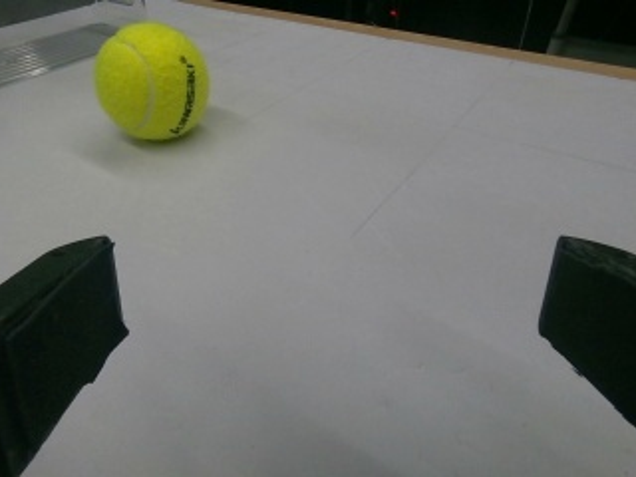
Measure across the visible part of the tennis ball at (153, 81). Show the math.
Physical size ≈ 6.1 cm
Opposite edges: (96, 81), (207, 81)
Size in the image = 207 - 96 = 111 px
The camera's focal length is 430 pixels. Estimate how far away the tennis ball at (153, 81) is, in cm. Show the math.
Distance = focal length · physical size / size in the image = 430 · 6.1 / 111 = 23.6 cm
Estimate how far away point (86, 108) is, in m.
0.31
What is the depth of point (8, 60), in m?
0.36
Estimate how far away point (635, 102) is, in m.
0.30
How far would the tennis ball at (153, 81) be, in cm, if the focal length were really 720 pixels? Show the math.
Distance = focal length · physical size / size in the image = 720 · 6.1 / 111 = 39.6 cm
